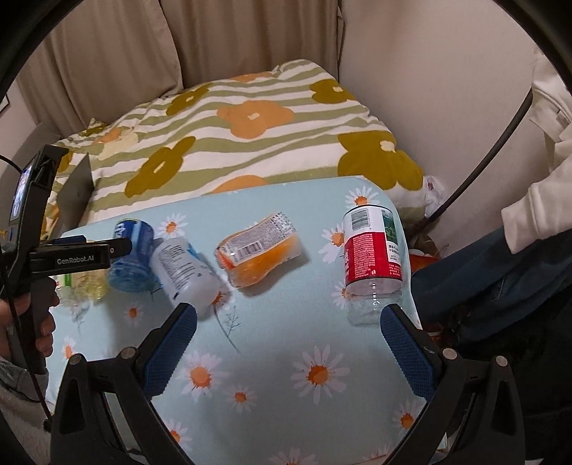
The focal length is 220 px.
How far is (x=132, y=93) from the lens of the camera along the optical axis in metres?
0.90

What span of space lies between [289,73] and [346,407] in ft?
4.45

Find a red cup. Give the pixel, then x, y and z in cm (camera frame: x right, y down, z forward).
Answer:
(371, 260), at (8.5, 1.8, 20.8)

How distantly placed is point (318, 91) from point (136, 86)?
113.2cm

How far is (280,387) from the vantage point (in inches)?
8.02

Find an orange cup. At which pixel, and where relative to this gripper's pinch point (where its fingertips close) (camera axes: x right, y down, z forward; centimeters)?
(259,250), offset (-3.0, -2.9, 9.3)

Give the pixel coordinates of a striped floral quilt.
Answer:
[250, 142]

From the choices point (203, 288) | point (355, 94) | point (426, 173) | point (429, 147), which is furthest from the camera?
point (355, 94)

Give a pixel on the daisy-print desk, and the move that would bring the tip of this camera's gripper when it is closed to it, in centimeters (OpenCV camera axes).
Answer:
(286, 357), offset (-0.2, 9.0, 9.1)

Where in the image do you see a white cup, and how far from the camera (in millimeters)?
(184, 275), 207 millimeters

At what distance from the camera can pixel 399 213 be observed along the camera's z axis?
48.1cm

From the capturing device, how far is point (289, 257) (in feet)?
0.80

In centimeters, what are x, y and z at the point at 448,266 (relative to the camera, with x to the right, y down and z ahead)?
(34.8, 5.0, 37.8)

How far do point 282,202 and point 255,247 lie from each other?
118mm

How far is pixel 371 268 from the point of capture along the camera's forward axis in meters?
0.20

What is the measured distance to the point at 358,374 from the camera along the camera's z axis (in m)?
0.20

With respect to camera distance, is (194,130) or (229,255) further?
(194,130)

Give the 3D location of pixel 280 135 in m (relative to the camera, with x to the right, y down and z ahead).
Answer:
(-0.022, -0.369, 0.685)

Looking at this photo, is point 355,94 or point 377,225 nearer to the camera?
point 377,225

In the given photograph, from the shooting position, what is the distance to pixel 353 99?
0.76m

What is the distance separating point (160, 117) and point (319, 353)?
47.59 inches

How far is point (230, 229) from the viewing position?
0.984 ft
